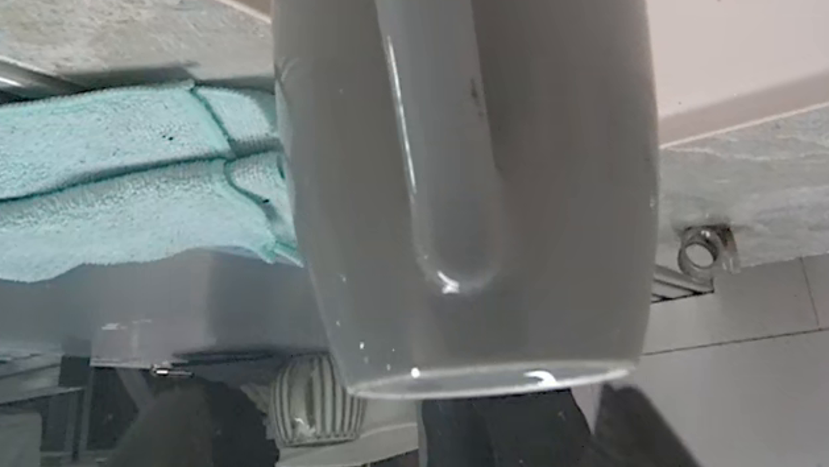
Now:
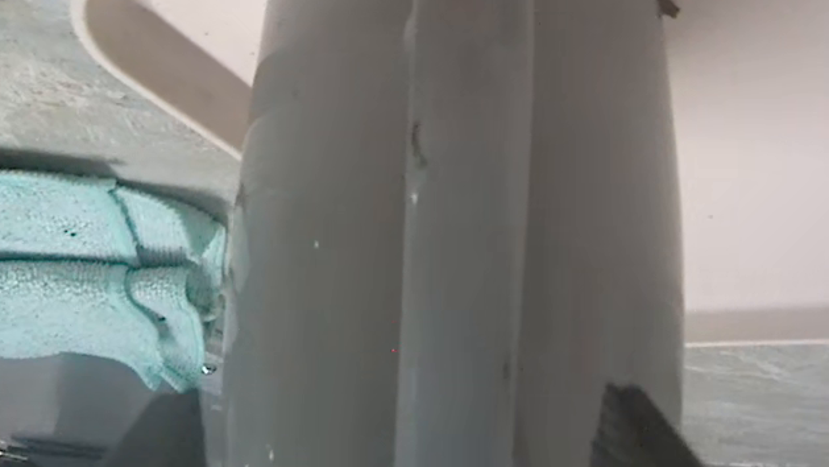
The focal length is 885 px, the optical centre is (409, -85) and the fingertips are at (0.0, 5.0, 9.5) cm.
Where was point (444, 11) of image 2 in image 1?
out of view
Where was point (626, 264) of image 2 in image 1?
[599, 40]
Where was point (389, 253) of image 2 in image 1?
[384, 33]
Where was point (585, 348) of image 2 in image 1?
[566, 112]
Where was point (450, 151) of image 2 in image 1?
out of view
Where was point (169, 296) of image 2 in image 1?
[265, 177]
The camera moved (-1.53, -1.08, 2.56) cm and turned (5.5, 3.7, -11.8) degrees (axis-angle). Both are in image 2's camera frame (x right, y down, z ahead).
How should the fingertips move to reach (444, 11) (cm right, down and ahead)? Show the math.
Same point in image 1: out of view, so can't triangulate
Depth by eye ≈ 11.5 cm
Right of the camera = (x − centre x) × depth ÷ focal length = (444 − 409) × 11.5 ÷ 885 = 0.5 cm
Down from the camera = (y − centre y) × depth ÷ focal length = (11 − (-85)) × 11.5 ÷ 885 = 1.2 cm
Offset = (right, down, depth) − fingertips = (0.5, 1.2, 11.5) − (0.0, 5.0, 9.5) = (0.5, -3.8, 2.0) cm
Would the fingertips close on that exact spot? no
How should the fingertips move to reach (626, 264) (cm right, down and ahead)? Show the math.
Same point in image 1: (599, 40)
Lens distortion: small, but non-square pixels can throw off triangulation
Depth by eye ≈ 12.6 cm
Right of the camera ≈ 3.1 cm
Down from the camera ≈ 4.6 cm
Offset = (right, down, depth) − fingertips = (3.1, 4.6, 12.6) − (0.0, 5.0, 9.5) = (3.1, -0.4, 3.1) cm
Would the fingertips close on that exact spot? no
